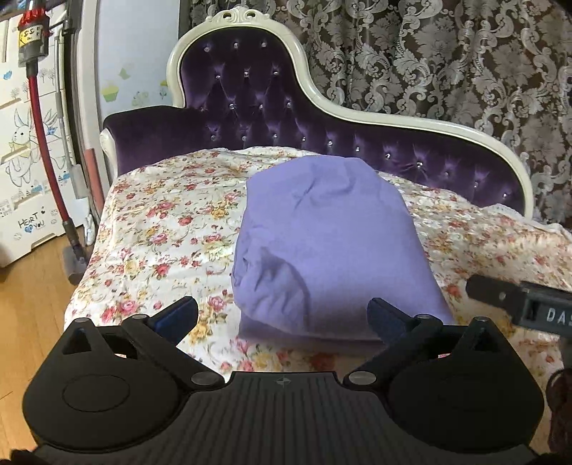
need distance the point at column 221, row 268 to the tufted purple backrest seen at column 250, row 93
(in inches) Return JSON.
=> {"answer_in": 27.0}
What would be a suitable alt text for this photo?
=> A robot gripper with black fingers faces a lilac piece of fabric lying on a floral-covered bed with a tufted headboard.
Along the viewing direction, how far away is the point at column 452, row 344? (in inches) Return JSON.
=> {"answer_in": 3.0}
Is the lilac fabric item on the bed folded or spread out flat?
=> folded
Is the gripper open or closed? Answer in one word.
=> Open
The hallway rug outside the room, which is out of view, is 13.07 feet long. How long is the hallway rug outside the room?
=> The hallway rug is 13.07 feet long.
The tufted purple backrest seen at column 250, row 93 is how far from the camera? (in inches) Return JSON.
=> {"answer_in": 30.6}
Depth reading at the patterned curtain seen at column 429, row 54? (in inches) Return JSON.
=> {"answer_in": 18.9}
